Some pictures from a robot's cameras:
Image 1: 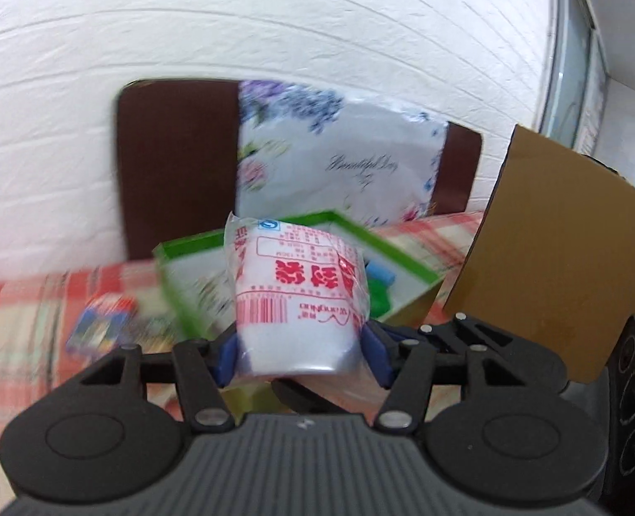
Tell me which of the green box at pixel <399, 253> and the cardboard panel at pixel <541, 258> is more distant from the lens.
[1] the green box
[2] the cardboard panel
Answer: [1] the green box
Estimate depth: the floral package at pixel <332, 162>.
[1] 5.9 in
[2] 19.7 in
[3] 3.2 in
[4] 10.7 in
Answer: [2] 19.7 in
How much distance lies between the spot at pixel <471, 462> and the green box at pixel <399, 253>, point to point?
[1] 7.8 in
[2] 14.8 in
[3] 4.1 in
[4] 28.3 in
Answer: [2] 14.8 in
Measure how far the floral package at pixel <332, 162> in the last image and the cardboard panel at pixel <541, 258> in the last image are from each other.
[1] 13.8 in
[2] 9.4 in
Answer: [1] 13.8 in
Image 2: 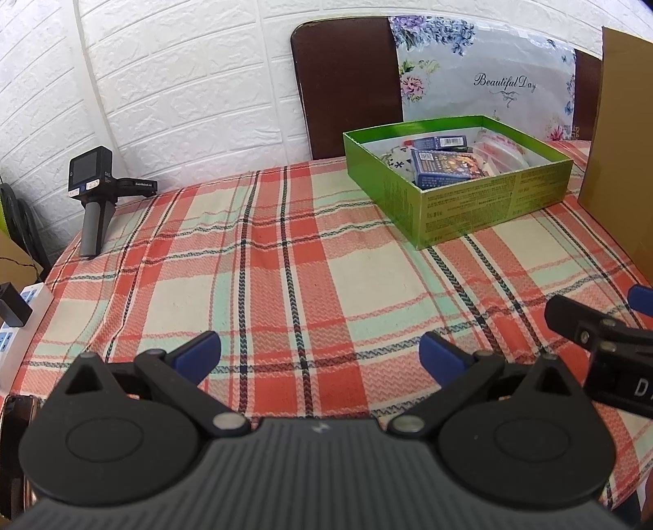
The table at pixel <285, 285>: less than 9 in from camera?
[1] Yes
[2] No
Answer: [2] No
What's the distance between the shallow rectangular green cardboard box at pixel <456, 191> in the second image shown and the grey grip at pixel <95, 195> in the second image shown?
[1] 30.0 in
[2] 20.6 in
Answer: [2] 20.6 in
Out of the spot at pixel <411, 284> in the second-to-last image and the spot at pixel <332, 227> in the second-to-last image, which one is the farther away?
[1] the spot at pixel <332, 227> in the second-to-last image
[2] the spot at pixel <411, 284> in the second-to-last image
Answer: [1] the spot at pixel <332, 227> in the second-to-last image
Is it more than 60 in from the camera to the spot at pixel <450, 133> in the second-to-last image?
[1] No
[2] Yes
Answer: [1] No
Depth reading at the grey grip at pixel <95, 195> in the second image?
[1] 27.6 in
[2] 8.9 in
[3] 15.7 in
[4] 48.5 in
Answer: [3] 15.7 in
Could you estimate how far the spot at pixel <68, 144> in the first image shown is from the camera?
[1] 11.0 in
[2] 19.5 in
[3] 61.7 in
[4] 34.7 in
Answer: [1] 11.0 in
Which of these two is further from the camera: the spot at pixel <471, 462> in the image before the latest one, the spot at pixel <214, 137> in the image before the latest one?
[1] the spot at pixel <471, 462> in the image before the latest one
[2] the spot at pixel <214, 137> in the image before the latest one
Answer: [2] the spot at pixel <214, 137> in the image before the latest one
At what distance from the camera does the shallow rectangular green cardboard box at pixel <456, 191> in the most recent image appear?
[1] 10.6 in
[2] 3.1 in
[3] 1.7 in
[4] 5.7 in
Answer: [1] 10.6 in
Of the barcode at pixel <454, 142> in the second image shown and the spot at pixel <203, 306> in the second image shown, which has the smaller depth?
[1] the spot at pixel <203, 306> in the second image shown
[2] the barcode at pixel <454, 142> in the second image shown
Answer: [1] the spot at pixel <203, 306> in the second image shown
